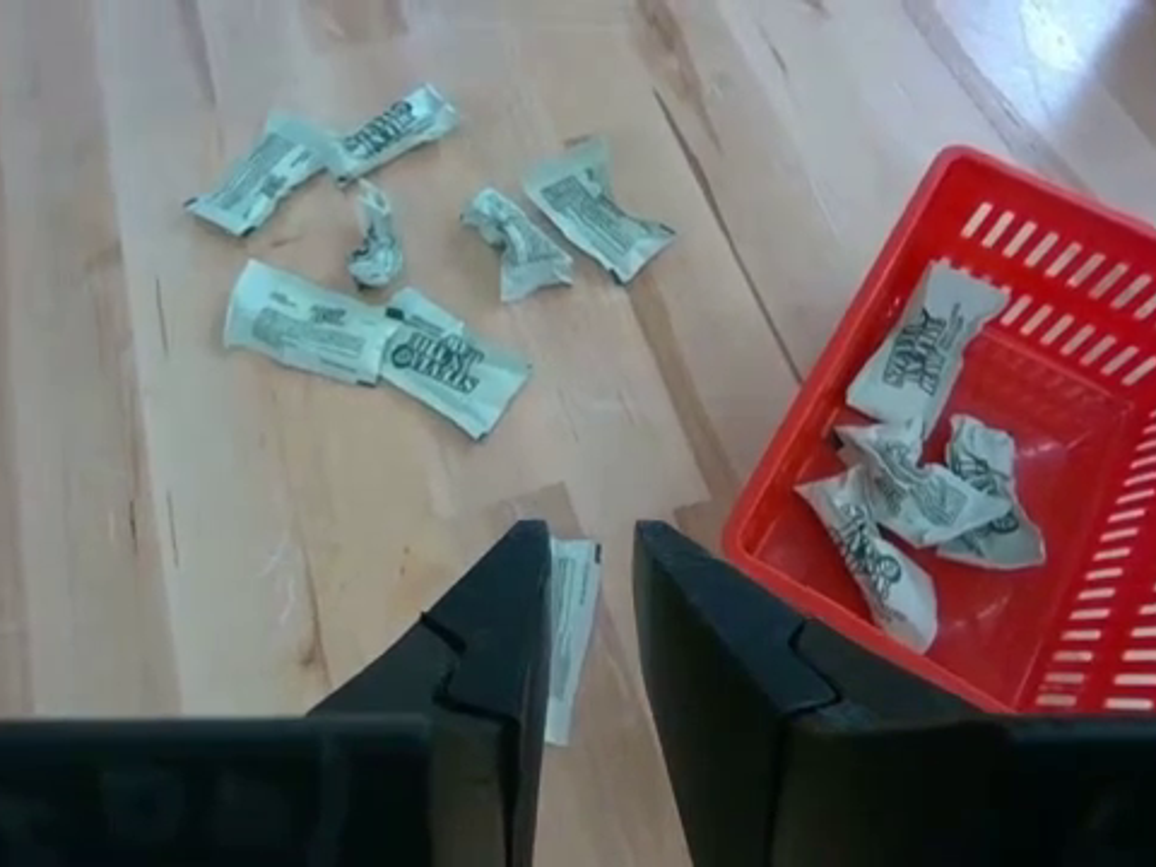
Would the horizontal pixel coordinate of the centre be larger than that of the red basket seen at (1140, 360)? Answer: no
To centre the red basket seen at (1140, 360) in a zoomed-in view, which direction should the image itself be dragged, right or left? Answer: left
